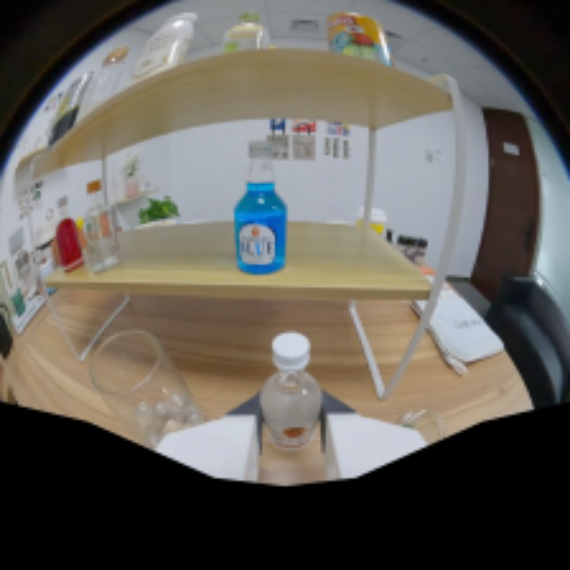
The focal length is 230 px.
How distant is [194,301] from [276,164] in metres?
1.656

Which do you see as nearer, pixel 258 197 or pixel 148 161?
pixel 258 197

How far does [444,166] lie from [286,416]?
254.5 centimetres

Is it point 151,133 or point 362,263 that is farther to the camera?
point 151,133

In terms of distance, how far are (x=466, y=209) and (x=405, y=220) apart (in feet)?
3.009

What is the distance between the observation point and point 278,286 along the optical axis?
0.155 metres

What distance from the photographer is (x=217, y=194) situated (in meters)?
1.816

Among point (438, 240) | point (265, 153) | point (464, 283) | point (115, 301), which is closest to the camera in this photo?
point (265, 153)

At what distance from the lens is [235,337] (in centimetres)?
33.4

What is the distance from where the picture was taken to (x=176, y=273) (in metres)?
0.170

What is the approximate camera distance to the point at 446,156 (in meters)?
1.498

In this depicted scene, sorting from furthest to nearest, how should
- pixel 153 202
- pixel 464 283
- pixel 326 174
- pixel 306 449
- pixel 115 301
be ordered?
pixel 464 283 → pixel 326 174 → pixel 153 202 → pixel 115 301 → pixel 306 449

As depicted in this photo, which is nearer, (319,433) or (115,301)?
(319,433)

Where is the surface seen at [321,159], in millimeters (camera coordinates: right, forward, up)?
(311, 1648, 1083)

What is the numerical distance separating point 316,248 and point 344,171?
1822 mm

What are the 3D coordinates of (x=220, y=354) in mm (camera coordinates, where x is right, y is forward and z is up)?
(-93, 299, -98)

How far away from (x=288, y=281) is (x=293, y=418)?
0.094 metres

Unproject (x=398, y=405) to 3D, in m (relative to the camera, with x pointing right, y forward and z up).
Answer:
(0.141, 0.221, -0.149)

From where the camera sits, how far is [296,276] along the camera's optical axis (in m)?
0.168

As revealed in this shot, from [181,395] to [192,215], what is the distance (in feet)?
6.858

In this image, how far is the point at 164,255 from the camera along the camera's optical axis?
0.205 meters

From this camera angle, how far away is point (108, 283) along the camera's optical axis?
6.12 inches

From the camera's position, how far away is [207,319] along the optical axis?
0.369m
